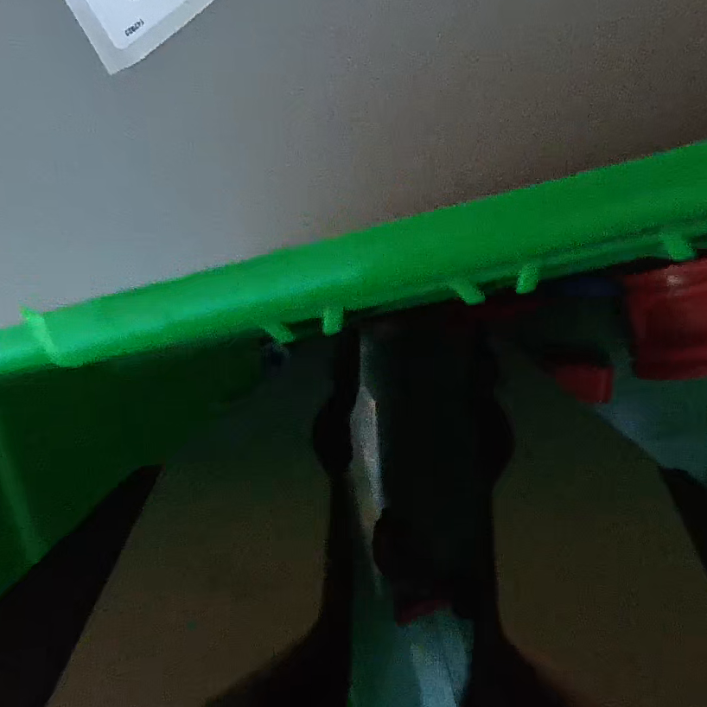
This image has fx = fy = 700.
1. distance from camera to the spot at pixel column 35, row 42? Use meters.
I'd say 0.167 meters.
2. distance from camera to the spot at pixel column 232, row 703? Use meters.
It's 0.065 meters away.
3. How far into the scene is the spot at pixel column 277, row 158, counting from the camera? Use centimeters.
It's about 15.9 centimeters away.
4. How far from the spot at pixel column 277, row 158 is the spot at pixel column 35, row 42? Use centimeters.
That's roughly 6.0 centimeters.
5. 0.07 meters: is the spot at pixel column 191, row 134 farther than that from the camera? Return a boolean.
true
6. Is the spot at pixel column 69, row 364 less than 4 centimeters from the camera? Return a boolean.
false
